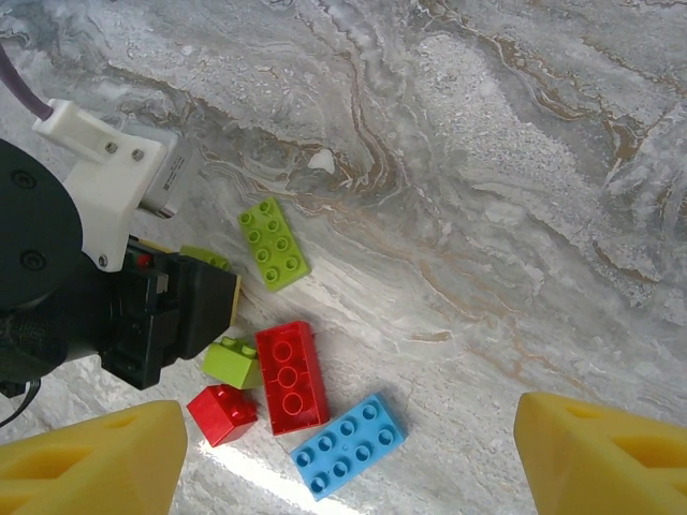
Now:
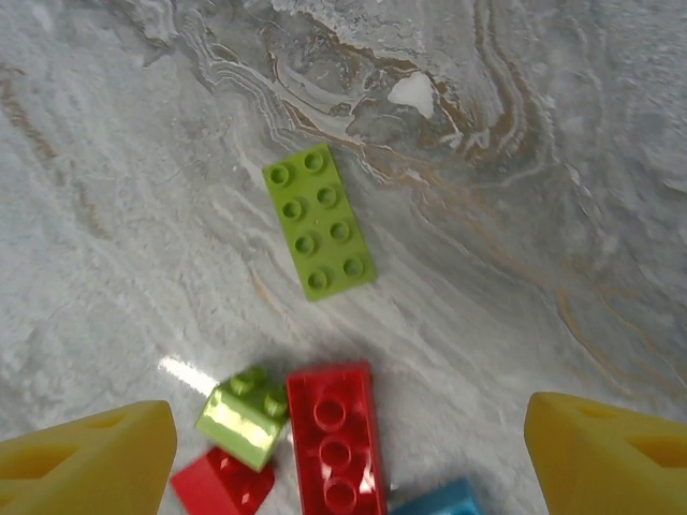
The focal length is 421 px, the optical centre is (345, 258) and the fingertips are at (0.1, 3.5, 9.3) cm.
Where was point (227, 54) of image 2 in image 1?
[214, 156]
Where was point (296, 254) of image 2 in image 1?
[259, 263]
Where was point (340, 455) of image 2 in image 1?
[291, 378]
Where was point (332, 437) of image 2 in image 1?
[285, 367]
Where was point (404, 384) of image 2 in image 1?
[334, 336]
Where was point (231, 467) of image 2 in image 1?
[225, 395]
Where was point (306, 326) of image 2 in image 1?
[271, 309]
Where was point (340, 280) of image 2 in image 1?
[285, 273]
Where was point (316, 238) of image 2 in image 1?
[268, 250]
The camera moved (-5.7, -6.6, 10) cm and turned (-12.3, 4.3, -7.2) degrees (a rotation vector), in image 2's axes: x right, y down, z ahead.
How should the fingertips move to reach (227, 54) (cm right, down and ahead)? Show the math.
In image 1: (214, 156)
Lens distortion: small
With the camera's turn undone = (214, 156) rotated by (12.3, -4.3, 7.2) degrees = (187, 29)
Parallax in x = 187 - 227 = -40 px
Pixels from centre = 187 - 345 = -158 px
Depth = (focal length * move right - pixels from centre * move ahead) / parallax = (421 * (-5.7) - (-158) * 10) / (-40) = (-2399.7 - (-1580)) / (-40) = -819.7 / (-40) = 20.5 cm
Right of the camera = (x - centre x) * depth / focal length = (227 - 345) * 20.5 / 421 = -5.7 cm
Down from the camera = (y - centre y) * depth / focal length = (54 - 258) * 20.5 / 421 = -9.9 cm
Offset = (right, down, depth) - fingertips = (-5.7, -9.9, 20.5) - (0.1, 3.5, 9.3) = (-5.8, -13.4, 11.2) cm
Would closing now pinch that exact spot? no
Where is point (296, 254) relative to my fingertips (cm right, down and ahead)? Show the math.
In image 1: (259, 263)
Lens distortion: small
With the camera's turn undone = (259, 263) rotated by (12.3, -4.3, 7.2) degrees = (229, 157)
Parallax in y = 157 - 254 = -97 px
Pixels from centre = 157 - 258 = -101 px
Depth = (focal length * move down - pixels from centre * move ahead) / parallax = (421 * (-6.6) - (-101) * 10) / (-97) = (-2778.6 - (-1010)) / (-97) = -1768.6 / (-97) = 18.2 cm
Right of the camera = (x - centre x) * depth / focal length = (296 - 345) * 18.2 / 421 = -2.1 cm
Down from the camera = (y - centre y) * depth / focal length = (254 - 258) * 18.2 / 421 = -0.2 cm
Offset = (right, down, depth) - fingertips = (-2.1, -0.2, 18.2) - (0.1, 3.5, 9.3) = (-2.2, -3.7, 8.9) cm
Would closing now pinch that exact spot? no
